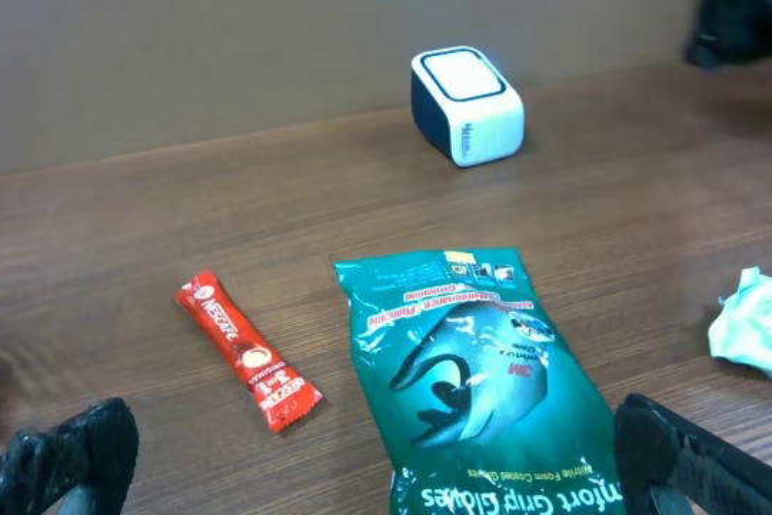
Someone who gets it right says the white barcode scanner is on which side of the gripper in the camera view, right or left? right
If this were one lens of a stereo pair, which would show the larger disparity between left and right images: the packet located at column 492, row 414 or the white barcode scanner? the packet
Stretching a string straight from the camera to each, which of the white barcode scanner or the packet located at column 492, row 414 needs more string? the white barcode scanner
